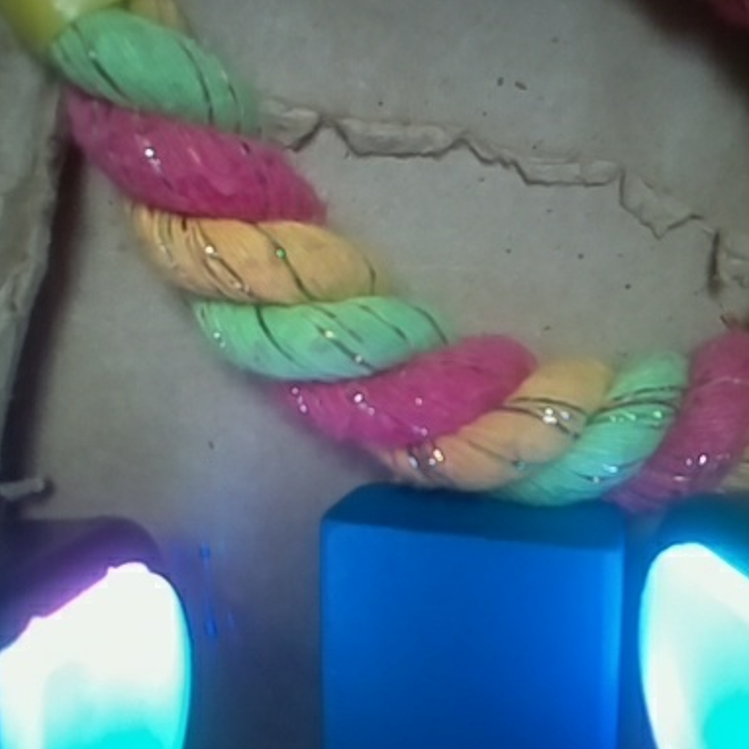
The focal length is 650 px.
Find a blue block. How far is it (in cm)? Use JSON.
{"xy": [471, 610], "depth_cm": 6.0}
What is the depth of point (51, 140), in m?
0.067
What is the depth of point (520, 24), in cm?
7.6
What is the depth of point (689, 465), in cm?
6.6
